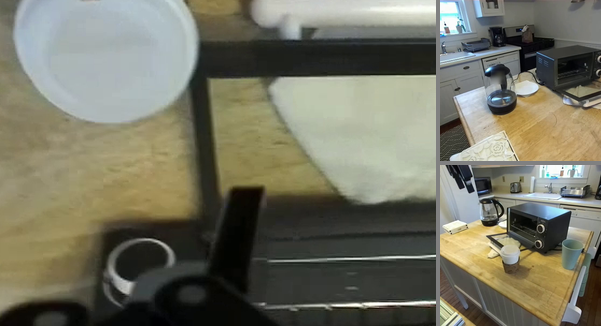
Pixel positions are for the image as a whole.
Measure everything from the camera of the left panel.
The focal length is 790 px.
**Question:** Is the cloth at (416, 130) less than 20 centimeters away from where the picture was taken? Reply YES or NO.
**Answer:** NO.

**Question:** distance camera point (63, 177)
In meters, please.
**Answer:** 0.593 meters.

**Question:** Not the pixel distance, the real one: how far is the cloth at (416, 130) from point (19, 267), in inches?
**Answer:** 12.8 inches.

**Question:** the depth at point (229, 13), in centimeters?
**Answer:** 51.2 centimeters.

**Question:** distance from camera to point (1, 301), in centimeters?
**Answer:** 66.6 centimeters.

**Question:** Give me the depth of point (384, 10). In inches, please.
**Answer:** 18.7 inches.

